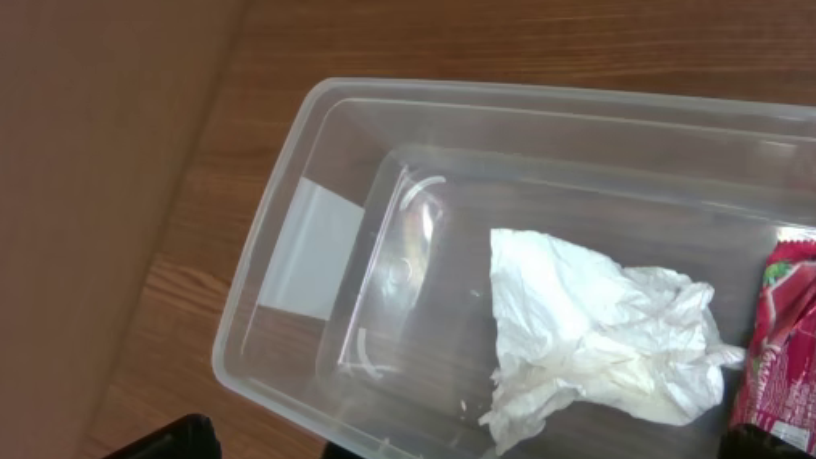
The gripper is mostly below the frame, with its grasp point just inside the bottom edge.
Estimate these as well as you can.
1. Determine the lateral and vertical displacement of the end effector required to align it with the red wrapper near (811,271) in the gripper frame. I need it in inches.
6.6 right; 1.8 down
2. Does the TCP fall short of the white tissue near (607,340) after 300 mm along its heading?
No.
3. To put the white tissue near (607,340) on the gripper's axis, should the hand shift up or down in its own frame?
down
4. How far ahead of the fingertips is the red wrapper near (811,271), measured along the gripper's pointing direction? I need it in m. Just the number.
0.155
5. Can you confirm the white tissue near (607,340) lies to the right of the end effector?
Yes.
